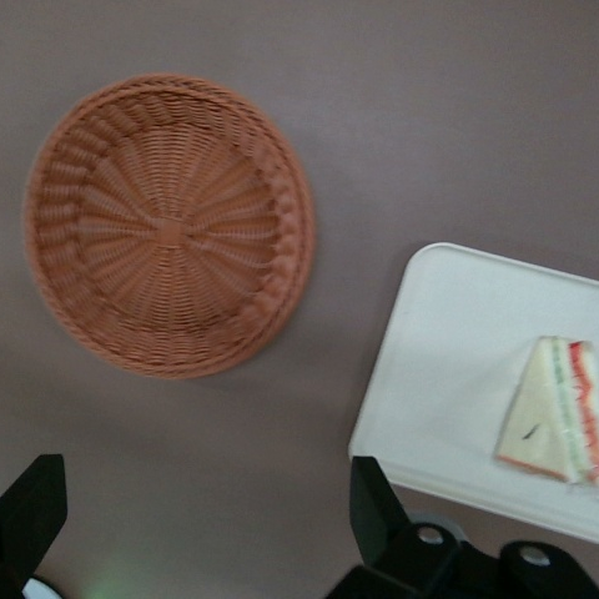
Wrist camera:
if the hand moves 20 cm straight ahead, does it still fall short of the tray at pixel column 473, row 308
Yep.
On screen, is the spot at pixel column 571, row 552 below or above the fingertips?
Below.
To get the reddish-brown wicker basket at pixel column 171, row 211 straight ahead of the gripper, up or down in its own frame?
up
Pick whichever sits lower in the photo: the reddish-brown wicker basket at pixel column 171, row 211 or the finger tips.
The finger tips.
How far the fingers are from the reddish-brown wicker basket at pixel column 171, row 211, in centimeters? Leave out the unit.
37.8
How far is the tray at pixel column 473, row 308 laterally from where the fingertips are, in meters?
0.246 right
